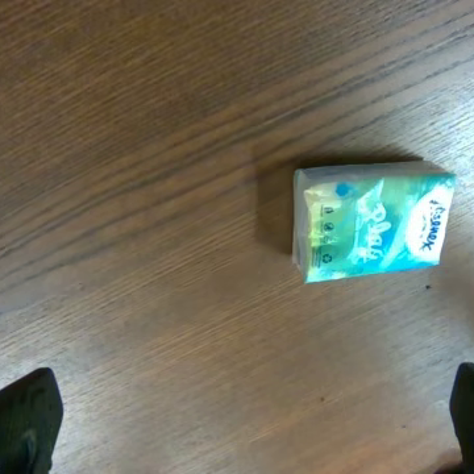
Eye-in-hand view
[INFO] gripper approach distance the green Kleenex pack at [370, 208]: 0.113 meters
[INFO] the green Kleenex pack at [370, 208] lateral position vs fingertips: right: 0.052 meters
